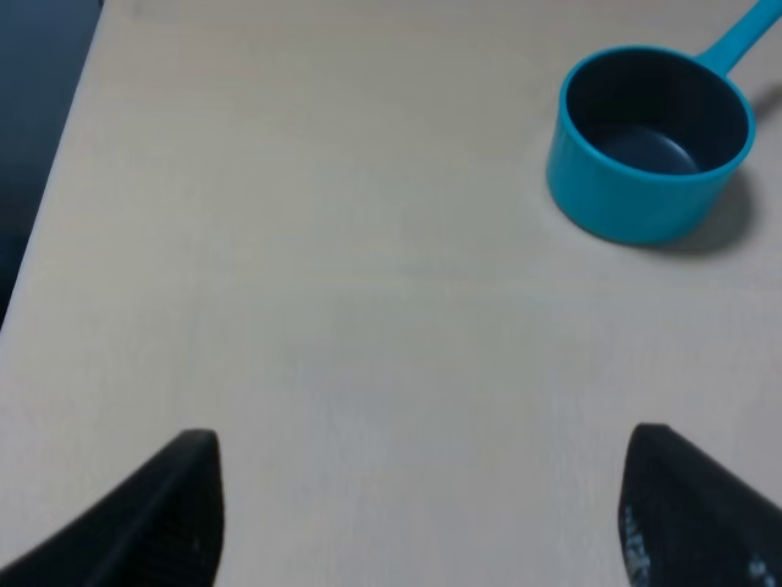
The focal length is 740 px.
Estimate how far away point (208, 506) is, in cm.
11.4
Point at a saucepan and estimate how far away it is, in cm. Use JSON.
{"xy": [648, 140], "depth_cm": 49.6}
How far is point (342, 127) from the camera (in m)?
0.50
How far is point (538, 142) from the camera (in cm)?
49.6
